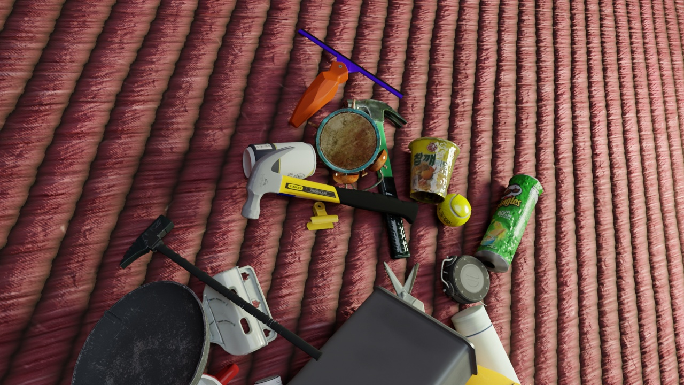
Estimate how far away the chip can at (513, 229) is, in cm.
101.4
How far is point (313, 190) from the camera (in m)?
0.828
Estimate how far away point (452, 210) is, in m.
0.934
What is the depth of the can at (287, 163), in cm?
84.3
